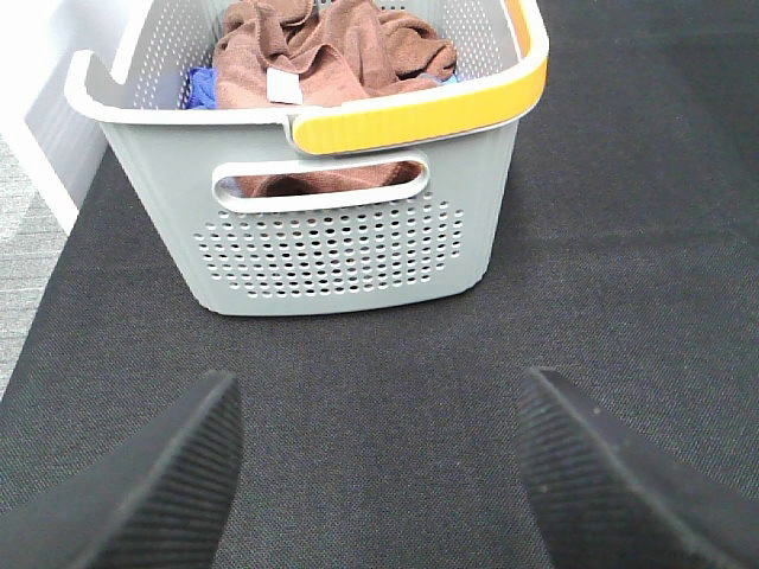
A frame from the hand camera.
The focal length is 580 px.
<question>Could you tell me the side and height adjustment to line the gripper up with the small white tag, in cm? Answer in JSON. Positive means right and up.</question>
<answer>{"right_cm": -6.9, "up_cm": 3.2}</answer>
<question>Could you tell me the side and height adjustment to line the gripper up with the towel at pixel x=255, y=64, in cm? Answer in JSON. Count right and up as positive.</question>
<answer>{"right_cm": -9.4, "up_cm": 5.0}</answer>
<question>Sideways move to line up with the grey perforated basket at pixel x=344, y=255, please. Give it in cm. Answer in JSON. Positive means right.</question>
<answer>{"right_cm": -1.8}</answer>
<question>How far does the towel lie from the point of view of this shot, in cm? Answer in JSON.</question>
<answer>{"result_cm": 48.1}</answer>
